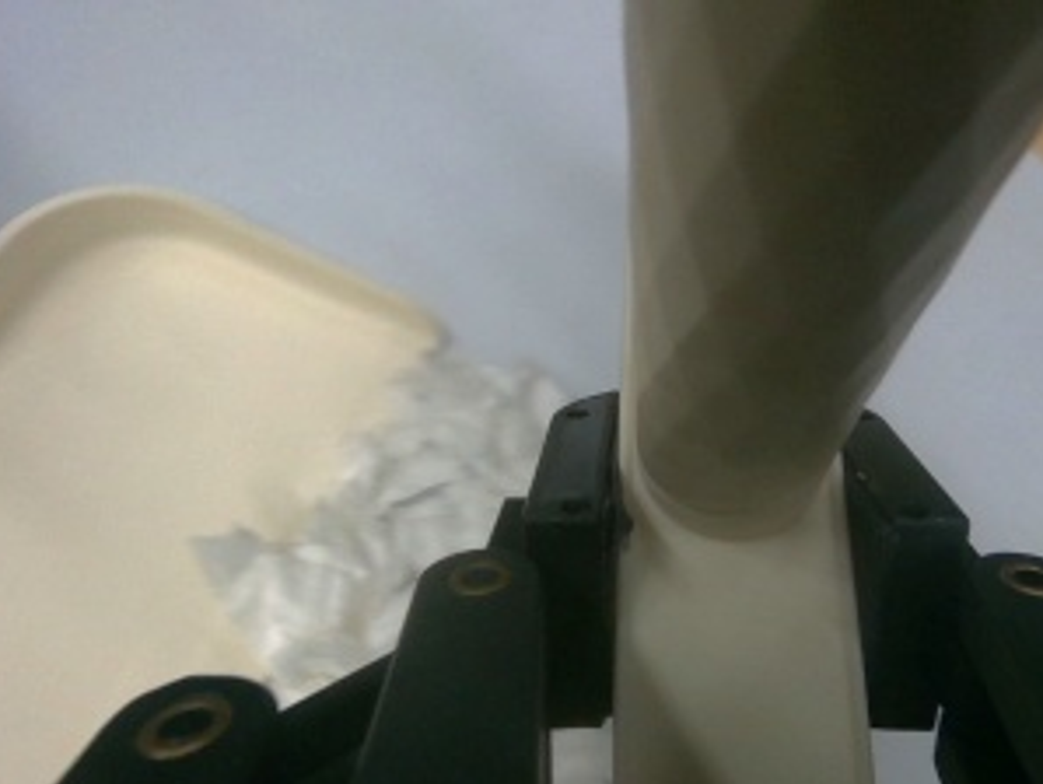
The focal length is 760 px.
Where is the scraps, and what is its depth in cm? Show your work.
Pixel: (369, 516)
Edges: (245, 633), (554, 386)
Size in the image = sqrt((554 - 245)^2 + (633 - 386)^2) = 396 px
Physical size: about 9.2 cm
Distance = focal length * physical size / size in the image = 760 * 9.2 / 396 = 17.7 cm
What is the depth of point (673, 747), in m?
0.07
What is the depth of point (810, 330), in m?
0.05
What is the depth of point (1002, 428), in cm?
24.2
